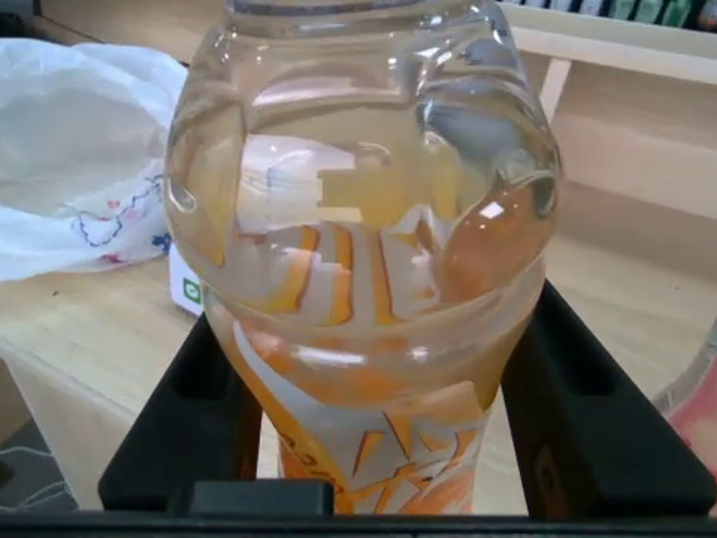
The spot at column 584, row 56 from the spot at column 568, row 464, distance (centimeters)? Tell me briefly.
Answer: Around 47.3 cm.
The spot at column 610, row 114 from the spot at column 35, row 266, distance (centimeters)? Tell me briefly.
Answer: Around 57.9 cm.
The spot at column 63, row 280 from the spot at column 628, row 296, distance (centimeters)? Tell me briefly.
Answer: Around 48.3 cm.
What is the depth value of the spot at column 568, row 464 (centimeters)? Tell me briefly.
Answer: The spot at column 568, row 464 sits about 7.5 cm away.
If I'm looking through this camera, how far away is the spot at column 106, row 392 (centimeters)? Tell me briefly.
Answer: Roughly 31.6 cm.
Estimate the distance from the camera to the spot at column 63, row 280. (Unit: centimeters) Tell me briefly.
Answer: 39.1 cm.
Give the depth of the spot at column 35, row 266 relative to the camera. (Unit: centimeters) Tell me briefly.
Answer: Depth: 36.3 cm.
